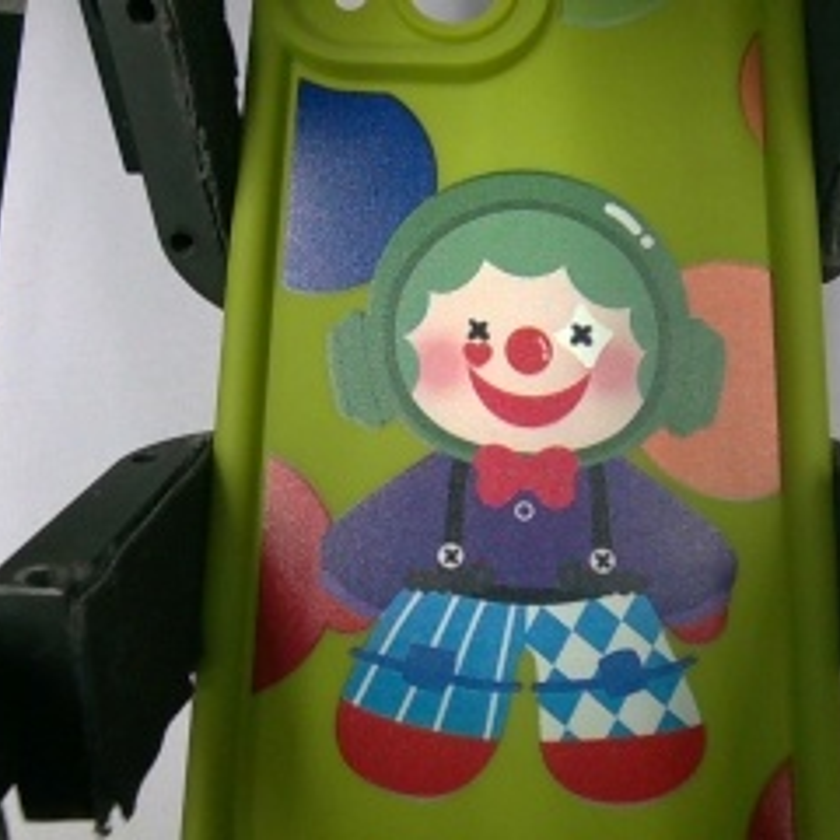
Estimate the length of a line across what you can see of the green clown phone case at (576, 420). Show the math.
Real size ≈ 6.4 cm
Edge pixels: (218, 420), (824, 420)
Size in pixels = 824 − 218 = 606 px
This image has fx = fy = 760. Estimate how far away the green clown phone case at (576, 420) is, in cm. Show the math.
Depth = focal length × real size ÷ size in pixels = 760 × 6.4 ÷ 606 = 8.0 cm
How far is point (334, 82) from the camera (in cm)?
8.8
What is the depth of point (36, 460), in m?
0.180
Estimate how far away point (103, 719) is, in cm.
6.0
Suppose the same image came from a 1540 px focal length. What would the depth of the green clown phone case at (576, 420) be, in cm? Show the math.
Depth = focal length × real size ÷ size in pixels = 1540 × 6.4 ÷ 606 = 16.3 cm
